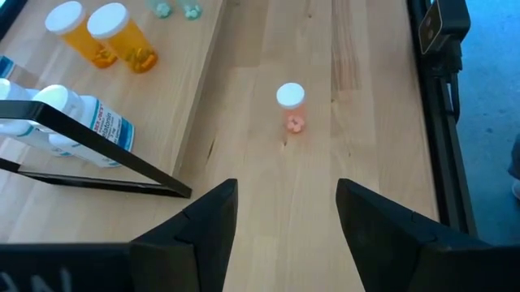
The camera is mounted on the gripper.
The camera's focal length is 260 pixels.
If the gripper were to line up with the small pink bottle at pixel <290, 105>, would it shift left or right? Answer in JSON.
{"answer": "right"}
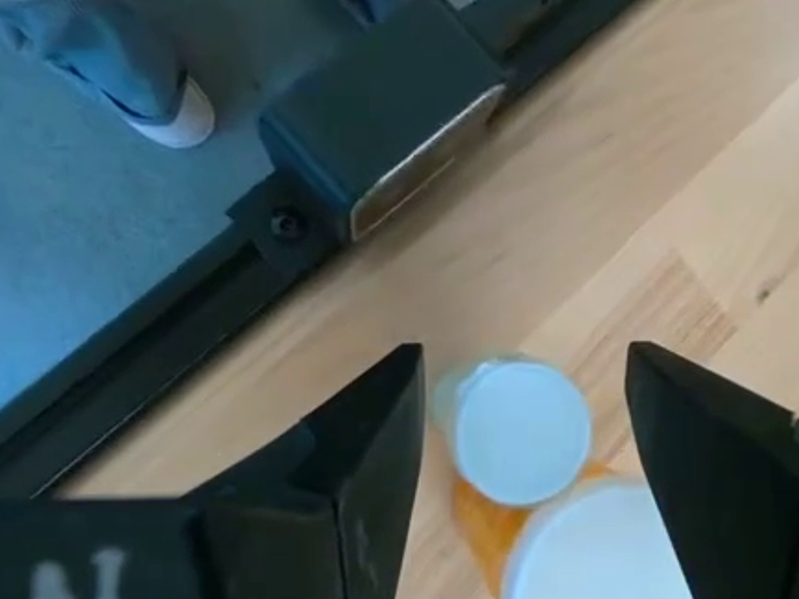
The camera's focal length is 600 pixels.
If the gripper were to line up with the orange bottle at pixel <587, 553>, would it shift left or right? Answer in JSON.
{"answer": "right"}
